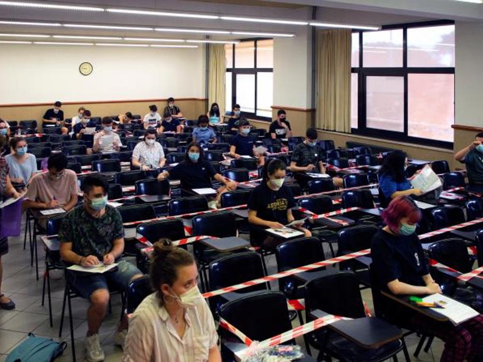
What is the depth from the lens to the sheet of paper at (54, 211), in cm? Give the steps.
Edges: (40, 213), (64, 210)
Actual size across the line of sight ≈ 25.8 cm
Size in pixels = √((64 − 40)² + (213 − 210)²) = 24 px
Focal length ≈ 590 px
Distance = focal length × actual size / size in pixels = 590 × 25.8 / 24 = 634.2 cm
